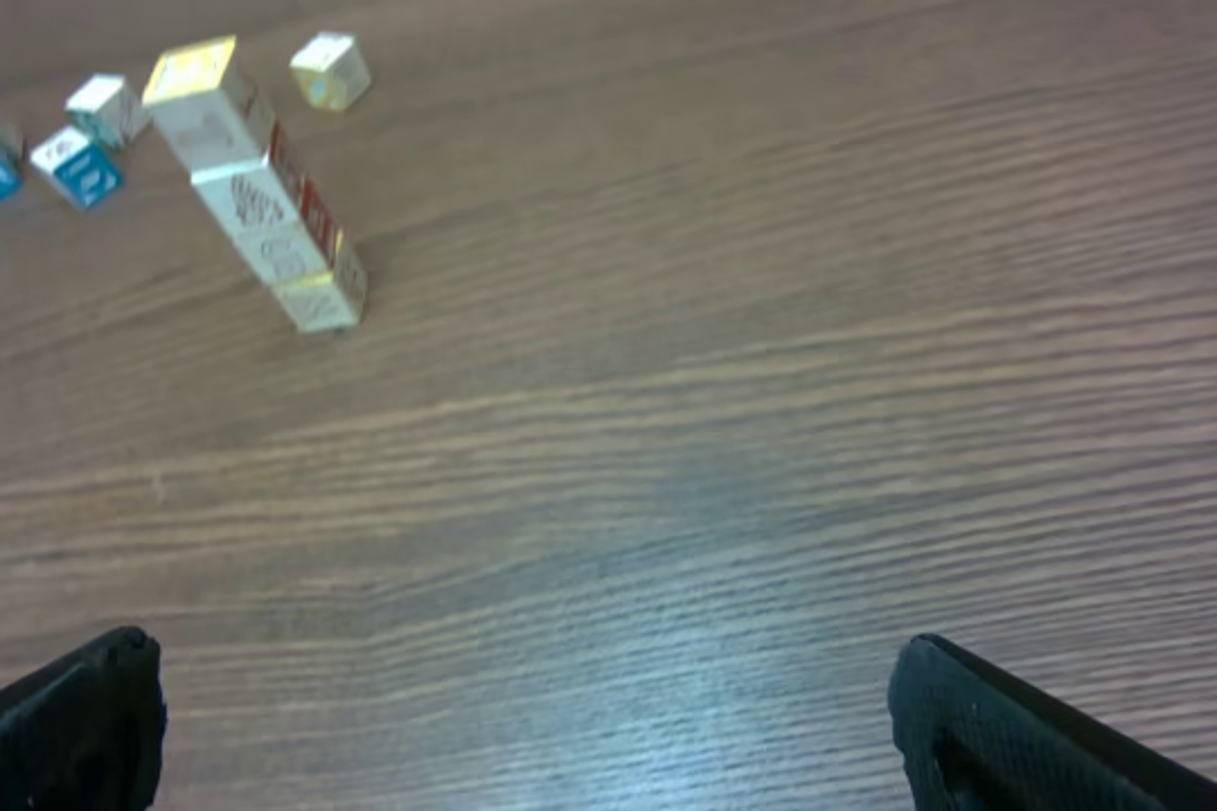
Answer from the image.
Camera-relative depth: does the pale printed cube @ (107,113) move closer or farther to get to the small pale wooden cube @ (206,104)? Closer
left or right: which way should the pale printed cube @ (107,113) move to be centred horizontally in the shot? Right
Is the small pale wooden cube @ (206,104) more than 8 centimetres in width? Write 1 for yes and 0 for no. 0
